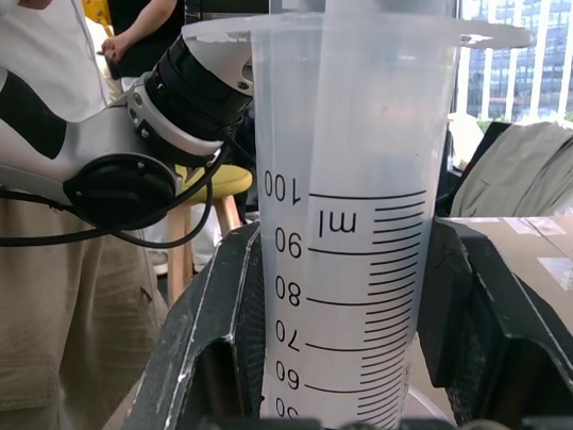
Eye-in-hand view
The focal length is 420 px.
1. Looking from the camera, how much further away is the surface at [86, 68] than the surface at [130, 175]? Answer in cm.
34.5 centimetres.
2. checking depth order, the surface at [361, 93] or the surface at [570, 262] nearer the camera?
The surface at [361, 93].
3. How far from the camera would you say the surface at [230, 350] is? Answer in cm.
6.2 centimetres.
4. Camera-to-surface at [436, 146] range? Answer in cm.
7.5 centimetres.
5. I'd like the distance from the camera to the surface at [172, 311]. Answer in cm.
6.8 centimetres.
